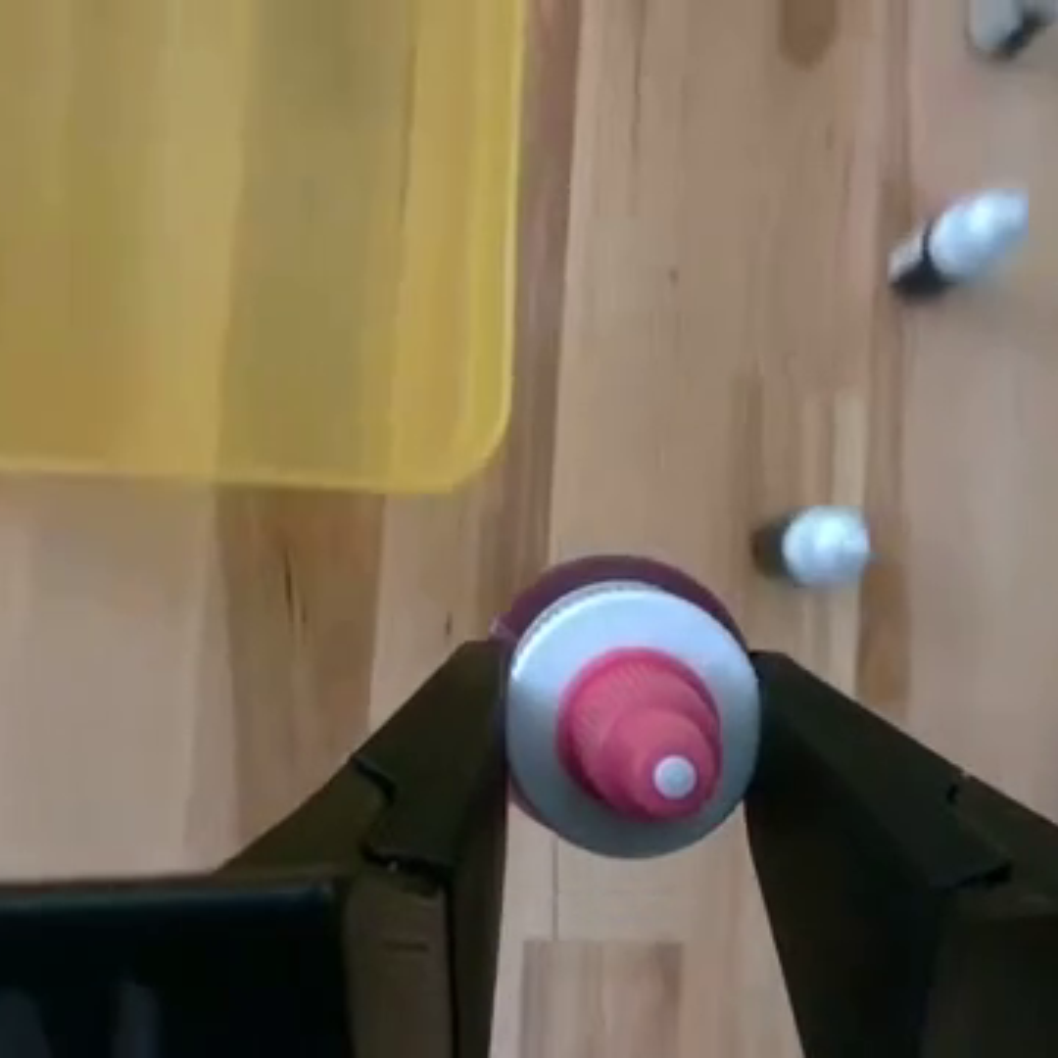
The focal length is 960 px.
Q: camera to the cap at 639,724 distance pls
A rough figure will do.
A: Around 87 mm.
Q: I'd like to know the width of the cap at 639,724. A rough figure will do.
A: Around 15 mm.
